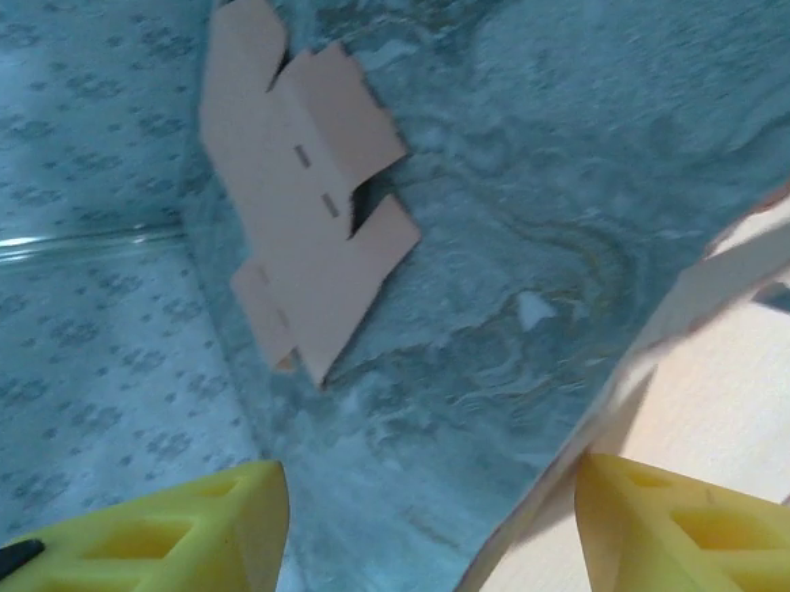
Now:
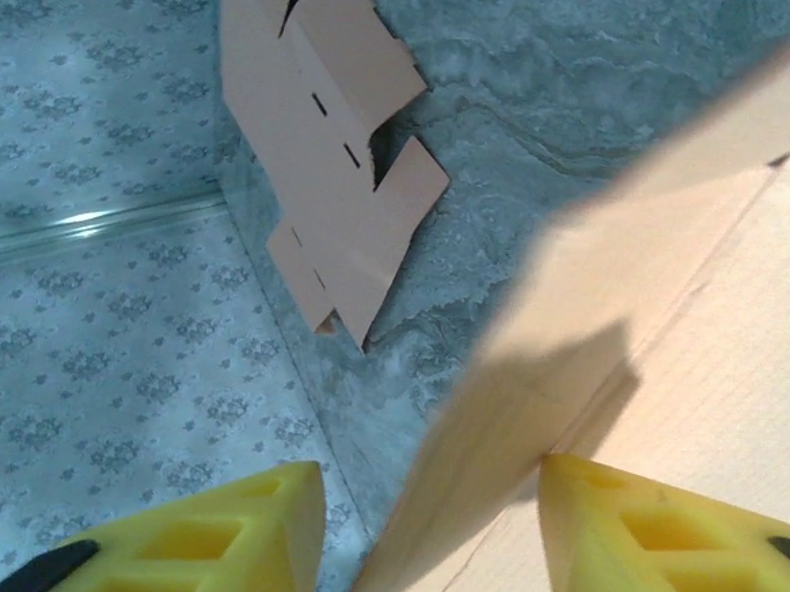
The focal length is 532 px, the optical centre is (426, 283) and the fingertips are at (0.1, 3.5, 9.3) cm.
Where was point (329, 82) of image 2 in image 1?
[314, 137]
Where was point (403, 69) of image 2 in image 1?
[387, 136]
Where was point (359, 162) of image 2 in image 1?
[337, 211]
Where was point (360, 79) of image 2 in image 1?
[346, 139]
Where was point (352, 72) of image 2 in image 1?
[339, 133]
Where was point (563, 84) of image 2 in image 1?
[528, 166]
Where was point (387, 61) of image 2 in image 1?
[372, 127]
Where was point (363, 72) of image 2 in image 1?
[349, 134]
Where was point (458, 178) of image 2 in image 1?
[428, 234]
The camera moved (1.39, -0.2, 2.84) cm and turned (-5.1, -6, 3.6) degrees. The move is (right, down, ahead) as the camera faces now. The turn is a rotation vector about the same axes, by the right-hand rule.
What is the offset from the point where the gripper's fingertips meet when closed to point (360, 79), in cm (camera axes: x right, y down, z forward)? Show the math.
Match in image 1: (346, 139)
Lens distortion: small
Corrected for the turn = (346, 139) rotated by (5.1, 6, -3.6) degrees = (390, 92)
Parallax in x = 390 - 360 = 30 px
Pixels from centre = 390 - 426 = -36 px
Depth = (focal length · move right - pixels from centre · move ahead) / parallax = (532 · 1.39 - (-36) · 2.84) / 30 = (739.48 - (-102.24)) / 30 = 841.72 / 30 = 28.1 cm
Right of the camera = (x - centre x) · depth / focal length = (360 - 426) · 28.1 / 532 = -3.5 cm
Down from the camera = (y - centre y) · depth / focal length = (79 - 283) · 28.1 / 532 = -10.8 cm
Offset = (right, down, depth) - fingertips = (-3.5, -10.8, 28.1) - (0.1, 3.5, 9.3) = (-3.6, -14.3, 18.8) cm
Is that point where the fingertips would close? no
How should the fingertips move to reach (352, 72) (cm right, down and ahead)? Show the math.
Match in image 1: (339, 133)
Lens distortion: small
Corrected for the turn = (339, 133) rotated by (5.1, 6, -3.6) degrees = (383, 87)
Parallax in x = 383 - 352 = 31 px
Pixels from centre = 383 - 426 = -43 px
Depth = (focal length · move right - pixels from centre · move ahead) / parallax = (532 · 1.39 - (-43) · 2.84) / 31 = (739.48 - (-122.12)) / 31 = 861.6 / 31 = 27.8 cm
Right of the camera = (x - centre x) · depth / focal length = (352 - 426) · 27.8 / 532 = -3.9 cm
Down from the camera = (y - centre y) · depth / focal length = (72 - 283) · 27.8 / 532 = -11.0 cm
Offset = (right, down, depth) - fingertips = (-3.9, -11.0, 27.8) - (0.1, 3.5, 9.3) = (-4.0, -14.5, 18.5) cm
Is that point where the fingertips would close? no
